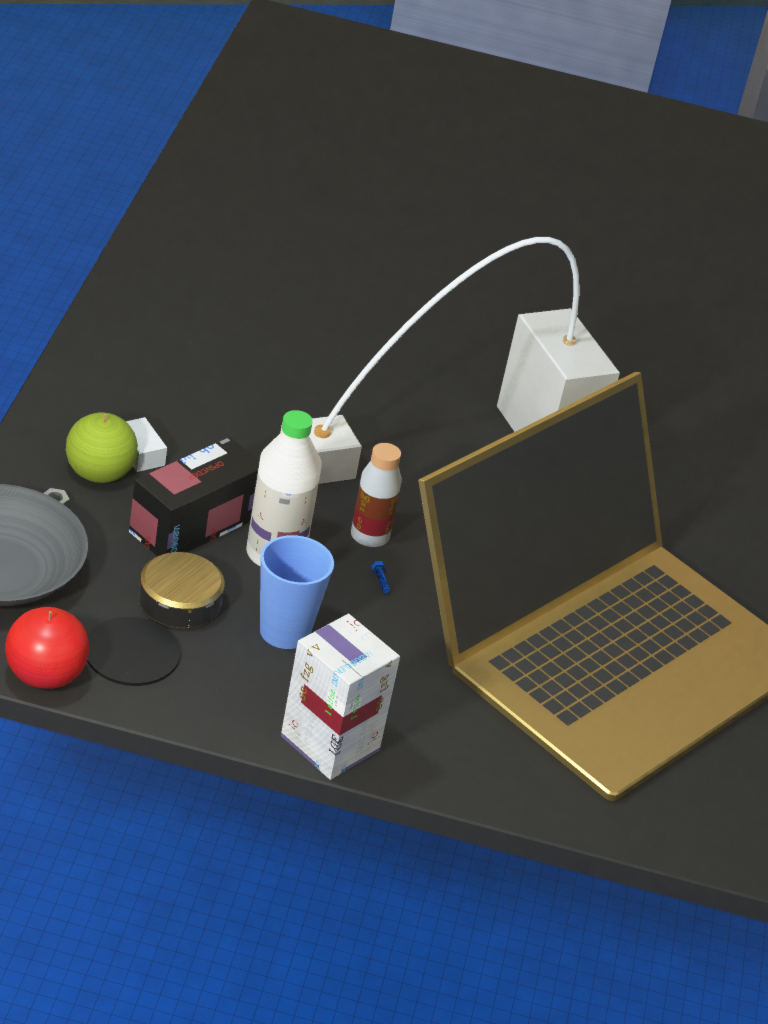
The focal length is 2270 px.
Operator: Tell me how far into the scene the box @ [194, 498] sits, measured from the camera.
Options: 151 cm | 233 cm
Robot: 233 cm
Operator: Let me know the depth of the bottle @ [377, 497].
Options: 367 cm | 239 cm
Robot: 239 cm
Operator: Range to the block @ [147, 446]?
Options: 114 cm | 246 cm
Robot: 246 cm
